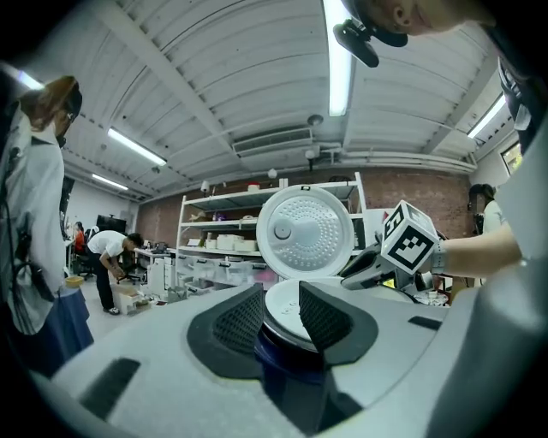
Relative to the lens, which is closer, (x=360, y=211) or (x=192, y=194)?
(x=360, y=211)

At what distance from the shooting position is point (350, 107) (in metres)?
1.149

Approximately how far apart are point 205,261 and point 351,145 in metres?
3.035

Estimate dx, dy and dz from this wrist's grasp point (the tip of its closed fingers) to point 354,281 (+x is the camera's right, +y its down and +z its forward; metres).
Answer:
(0.139, 0.069, 0.109)

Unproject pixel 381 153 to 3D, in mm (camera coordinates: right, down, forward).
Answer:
(1634, -1054, 1612)

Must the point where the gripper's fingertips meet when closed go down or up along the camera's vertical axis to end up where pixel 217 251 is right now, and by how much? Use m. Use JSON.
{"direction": "down", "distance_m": 0.406}

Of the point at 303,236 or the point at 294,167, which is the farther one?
the point at 294,167

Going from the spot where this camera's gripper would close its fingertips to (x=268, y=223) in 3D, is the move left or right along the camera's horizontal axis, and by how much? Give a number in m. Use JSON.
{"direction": "left", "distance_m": 0.034}

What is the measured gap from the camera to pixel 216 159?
243.0cm

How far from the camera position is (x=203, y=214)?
2.170 m

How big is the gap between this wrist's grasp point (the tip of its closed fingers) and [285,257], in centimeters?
20.5

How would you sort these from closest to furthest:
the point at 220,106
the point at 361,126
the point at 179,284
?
the point at 220,106
the point at 361,126
the point at 179,284

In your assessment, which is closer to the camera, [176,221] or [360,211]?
[360,211]

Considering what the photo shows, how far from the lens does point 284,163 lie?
85.56 inches

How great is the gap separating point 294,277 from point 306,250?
0.076 m

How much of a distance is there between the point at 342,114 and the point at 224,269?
2322 mm

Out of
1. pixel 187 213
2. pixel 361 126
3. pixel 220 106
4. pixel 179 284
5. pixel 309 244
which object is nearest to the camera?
pixel 309 244

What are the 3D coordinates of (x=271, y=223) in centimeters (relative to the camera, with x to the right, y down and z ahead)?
(-2.0, 1.1, 32.8)

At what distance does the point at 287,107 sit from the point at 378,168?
6.285 ft

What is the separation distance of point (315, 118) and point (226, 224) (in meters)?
1.755

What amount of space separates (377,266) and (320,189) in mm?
240

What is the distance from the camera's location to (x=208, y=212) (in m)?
2.601

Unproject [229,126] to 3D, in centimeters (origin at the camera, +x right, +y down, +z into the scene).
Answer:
(-75.0, -143.3, 166.3)

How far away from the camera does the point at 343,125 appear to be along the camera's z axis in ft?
5.127

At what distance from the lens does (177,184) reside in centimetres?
320.7

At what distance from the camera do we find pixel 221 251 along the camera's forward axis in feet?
5.458

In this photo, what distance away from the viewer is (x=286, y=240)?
32.3cm
